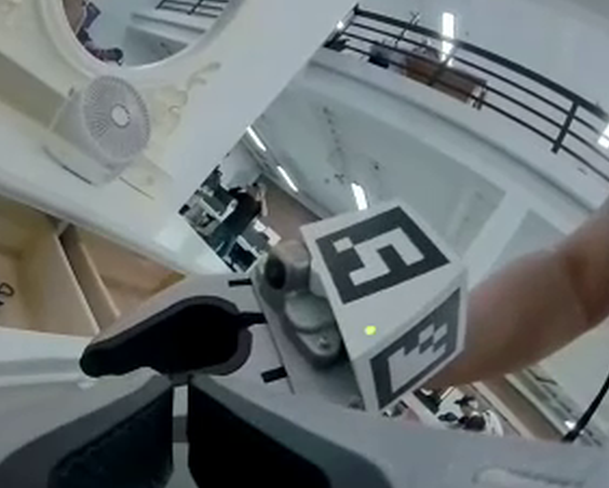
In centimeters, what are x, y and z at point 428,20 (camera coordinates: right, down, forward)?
(180.9, -283.6, 390.1)

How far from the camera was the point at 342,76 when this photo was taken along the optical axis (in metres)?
3.206

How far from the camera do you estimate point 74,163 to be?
0.411m

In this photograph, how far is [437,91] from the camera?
2.923 meters

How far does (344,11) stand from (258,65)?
49.5 cm

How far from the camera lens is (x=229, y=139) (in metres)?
1.067

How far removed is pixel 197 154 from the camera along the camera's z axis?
976 millimetres

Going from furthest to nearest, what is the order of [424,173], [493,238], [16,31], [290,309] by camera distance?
[424,173], [493,238], [16,31], [290,309]

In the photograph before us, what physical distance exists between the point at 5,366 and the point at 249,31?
3.204ft

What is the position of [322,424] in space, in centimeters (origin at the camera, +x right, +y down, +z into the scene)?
(0.6, 4.5, 7.9)

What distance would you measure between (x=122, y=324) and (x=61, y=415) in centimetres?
10.7

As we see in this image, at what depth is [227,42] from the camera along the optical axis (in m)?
0.791

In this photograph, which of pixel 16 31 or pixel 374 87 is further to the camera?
pixel 374 87

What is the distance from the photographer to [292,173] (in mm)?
4780

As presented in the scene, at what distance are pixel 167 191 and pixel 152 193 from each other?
46 millimetres

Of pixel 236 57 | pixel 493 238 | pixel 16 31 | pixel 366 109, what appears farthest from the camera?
pixel 366 109

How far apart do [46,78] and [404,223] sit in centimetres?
63.5

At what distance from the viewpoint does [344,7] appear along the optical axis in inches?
43.99

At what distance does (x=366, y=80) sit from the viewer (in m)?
3.066

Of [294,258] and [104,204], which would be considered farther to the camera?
[104,204]

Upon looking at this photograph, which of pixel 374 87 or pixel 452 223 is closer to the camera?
pixel 374 87

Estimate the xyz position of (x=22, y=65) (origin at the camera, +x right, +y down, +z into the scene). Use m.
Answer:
(-0.461, -0.313, 0.369)

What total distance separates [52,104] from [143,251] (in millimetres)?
352
